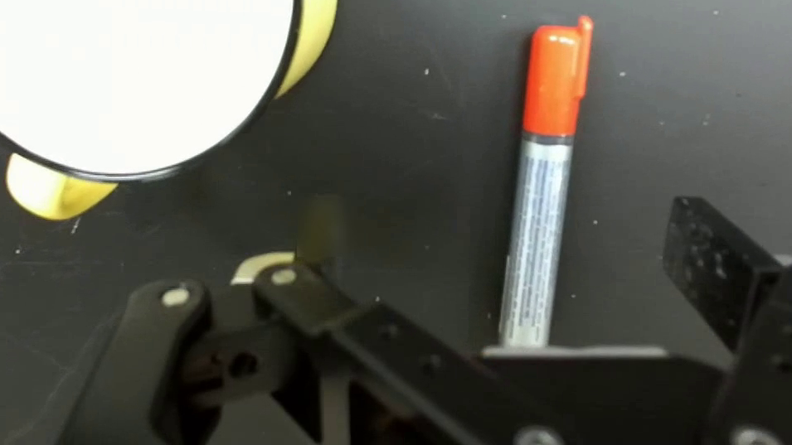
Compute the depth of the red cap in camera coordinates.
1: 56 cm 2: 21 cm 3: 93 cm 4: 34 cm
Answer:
2
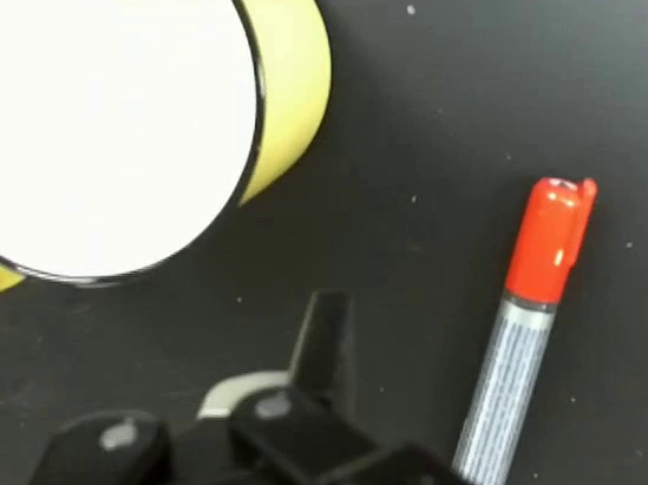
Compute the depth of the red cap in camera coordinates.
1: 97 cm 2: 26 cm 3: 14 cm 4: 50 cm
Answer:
2
